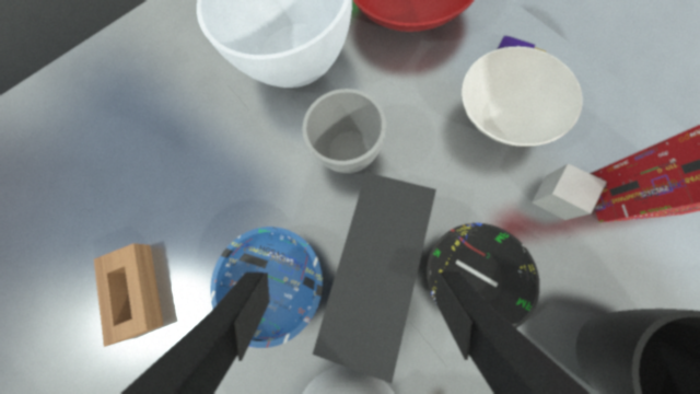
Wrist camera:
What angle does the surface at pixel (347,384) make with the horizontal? 90°
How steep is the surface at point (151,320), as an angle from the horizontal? 89°
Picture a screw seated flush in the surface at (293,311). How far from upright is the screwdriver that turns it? 33°
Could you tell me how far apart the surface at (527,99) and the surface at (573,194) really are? 10.2 cm
